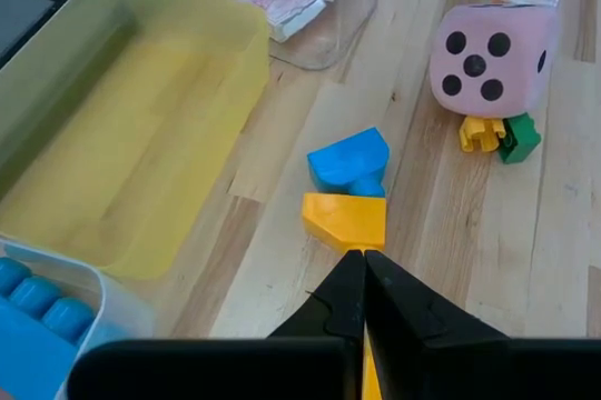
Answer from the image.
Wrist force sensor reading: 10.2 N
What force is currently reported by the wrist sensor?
10.2 N

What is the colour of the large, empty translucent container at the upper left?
The container is yellow.

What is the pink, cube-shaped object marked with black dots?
A large die

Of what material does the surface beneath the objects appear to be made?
Light-coloured wood

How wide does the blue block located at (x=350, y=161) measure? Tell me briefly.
The physical width of the blue block located at (x=350, y=161) comes out to 6.4 cm.

